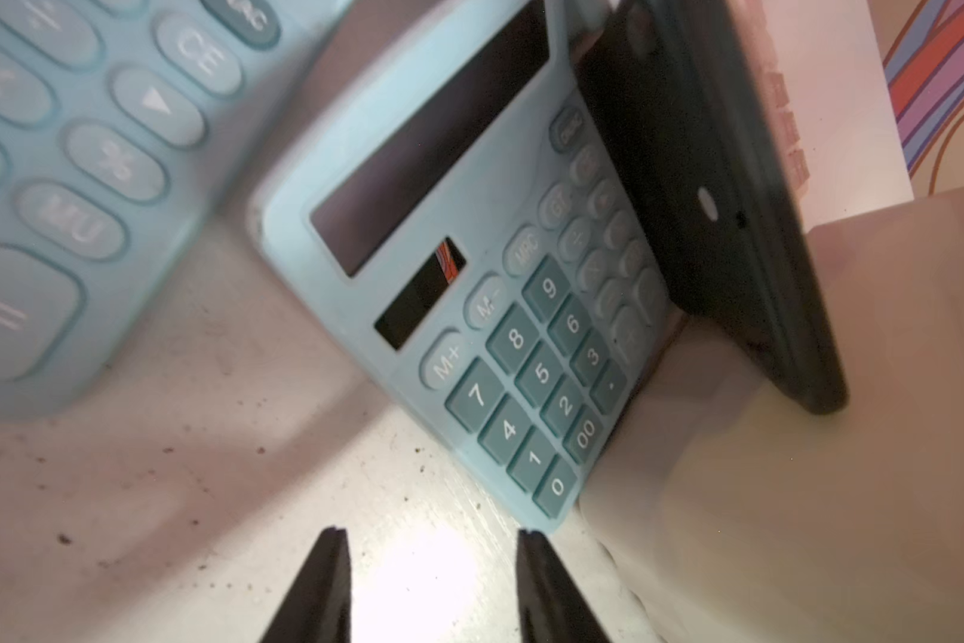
The left-right offset of the black calculator located at (705, 192) with respect to the end effector is 6.6 cm to the right.
The along-axis distance from the fingertips to the black calculator located at (705, 192) works out to 4.8 cm.
In tool coordinates, the vertical delta from the gripper's pointing axis to the black calculator located at (705, 192) is 7.0 cm up.
